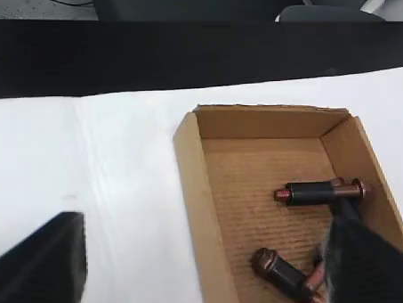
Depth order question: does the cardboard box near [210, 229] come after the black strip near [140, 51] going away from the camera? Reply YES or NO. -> NO
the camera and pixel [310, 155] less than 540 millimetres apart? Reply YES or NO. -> YES
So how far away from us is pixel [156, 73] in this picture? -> 359 millimetres
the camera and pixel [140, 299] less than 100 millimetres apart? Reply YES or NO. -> NO
